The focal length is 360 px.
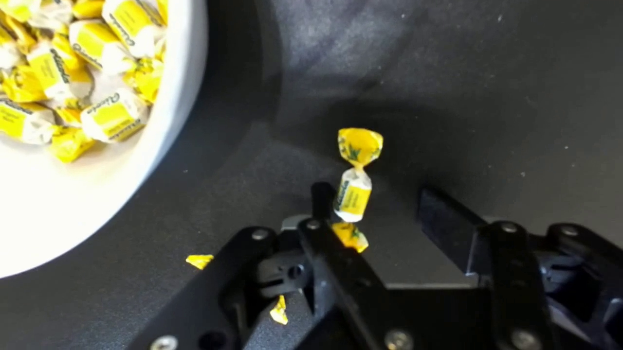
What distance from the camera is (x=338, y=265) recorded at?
9.6 cm

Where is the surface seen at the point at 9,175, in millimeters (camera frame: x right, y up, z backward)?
(-128, 0, -150)

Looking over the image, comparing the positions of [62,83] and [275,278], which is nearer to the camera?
[275,278]

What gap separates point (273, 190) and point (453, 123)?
88mm

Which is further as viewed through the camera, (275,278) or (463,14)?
(463,14)

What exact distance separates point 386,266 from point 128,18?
6.03 inches

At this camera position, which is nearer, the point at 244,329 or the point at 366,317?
the point at 366,317

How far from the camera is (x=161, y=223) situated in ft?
0.592

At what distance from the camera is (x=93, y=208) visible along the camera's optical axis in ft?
0.324

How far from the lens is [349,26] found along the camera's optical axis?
0.152 metres

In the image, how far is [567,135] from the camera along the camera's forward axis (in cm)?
15.5

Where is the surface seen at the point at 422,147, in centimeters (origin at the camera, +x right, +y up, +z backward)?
(4.9, 1.3, -16.1)

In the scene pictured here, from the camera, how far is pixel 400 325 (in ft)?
0.238

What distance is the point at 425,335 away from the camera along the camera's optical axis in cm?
7.9

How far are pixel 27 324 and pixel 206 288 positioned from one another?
0.181 metres

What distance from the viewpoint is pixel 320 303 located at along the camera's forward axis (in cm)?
10.4

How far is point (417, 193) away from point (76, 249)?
0.177m
